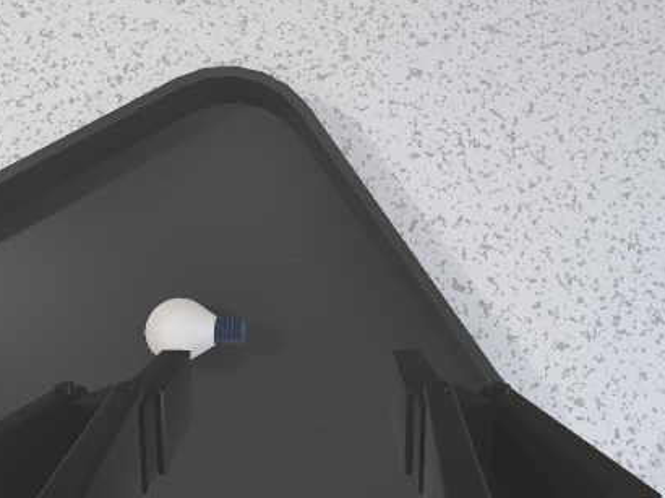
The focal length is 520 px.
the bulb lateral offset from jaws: 5.3 cm left.
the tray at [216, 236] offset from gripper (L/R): 5.0 cm left.
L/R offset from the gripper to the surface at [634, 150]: 20.2 cm right.
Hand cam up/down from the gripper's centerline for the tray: Up.
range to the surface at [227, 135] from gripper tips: 18.2 cm.
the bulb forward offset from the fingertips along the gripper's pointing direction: 8.5 cm.
